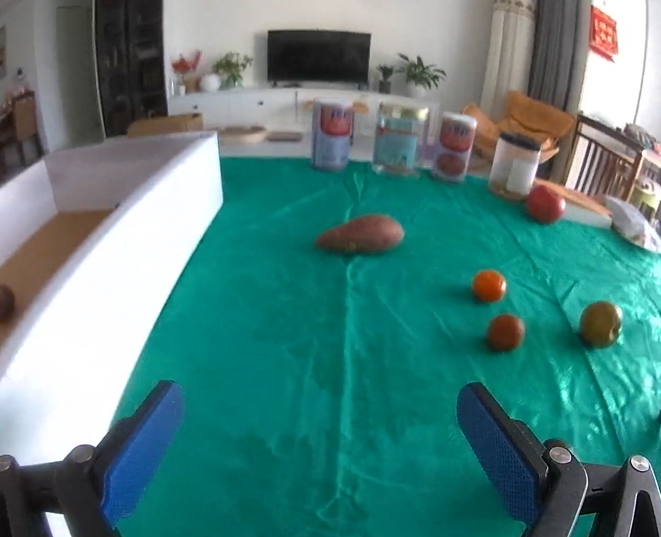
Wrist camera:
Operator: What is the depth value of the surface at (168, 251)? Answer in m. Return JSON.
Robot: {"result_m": 0.27}
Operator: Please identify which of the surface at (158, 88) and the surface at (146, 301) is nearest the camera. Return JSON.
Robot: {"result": "surface at (146, 301)"}
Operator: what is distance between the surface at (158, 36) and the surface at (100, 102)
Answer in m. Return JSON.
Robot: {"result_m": 0.92}
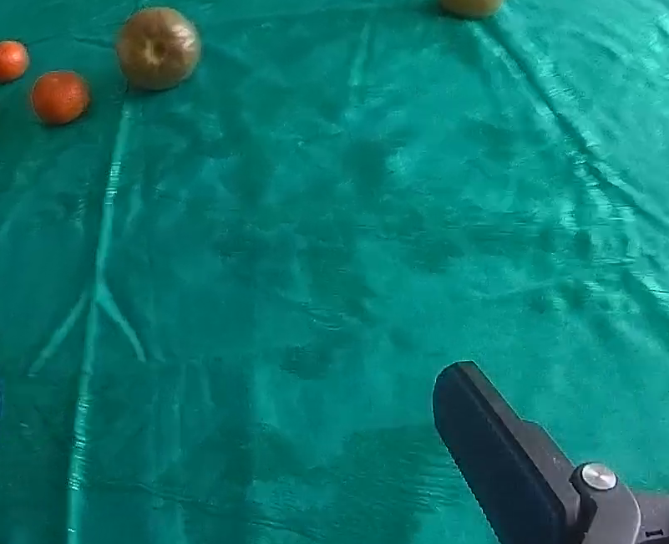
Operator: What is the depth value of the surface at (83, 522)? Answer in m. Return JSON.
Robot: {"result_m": 0.14}
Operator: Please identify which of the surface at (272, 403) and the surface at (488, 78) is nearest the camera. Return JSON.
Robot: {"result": "surface at (272, 403)"}
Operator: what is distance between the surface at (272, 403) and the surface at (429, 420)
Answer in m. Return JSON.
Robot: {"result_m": 0.05}
